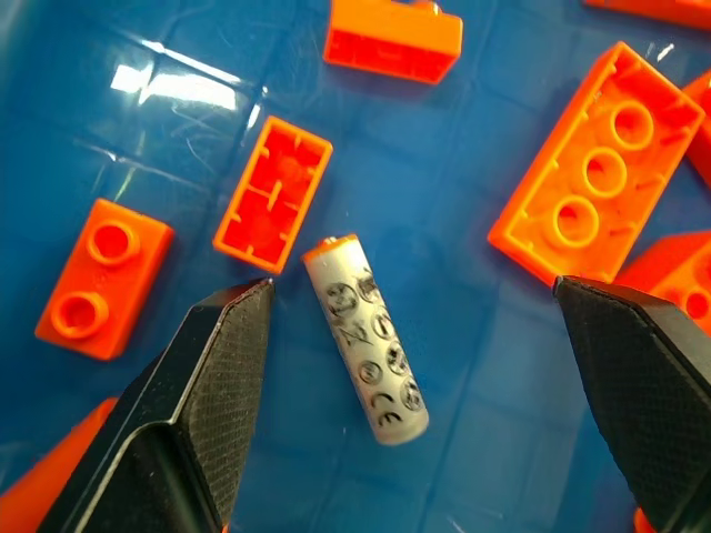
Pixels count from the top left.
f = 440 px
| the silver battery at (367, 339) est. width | 1.4 cm |
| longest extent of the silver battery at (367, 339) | 5.2 cm |
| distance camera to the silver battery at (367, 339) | 10.3 cm |
